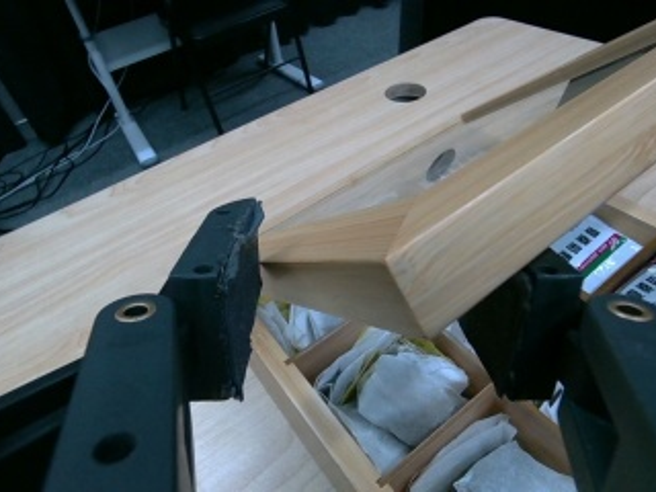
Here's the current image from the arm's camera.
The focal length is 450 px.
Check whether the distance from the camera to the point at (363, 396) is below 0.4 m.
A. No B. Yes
B
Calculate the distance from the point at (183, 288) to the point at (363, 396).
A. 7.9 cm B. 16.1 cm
B
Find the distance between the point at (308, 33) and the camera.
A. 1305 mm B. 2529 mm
B
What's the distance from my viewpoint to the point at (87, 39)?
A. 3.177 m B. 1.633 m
B
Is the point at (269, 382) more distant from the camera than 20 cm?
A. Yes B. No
A
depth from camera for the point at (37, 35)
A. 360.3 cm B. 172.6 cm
B
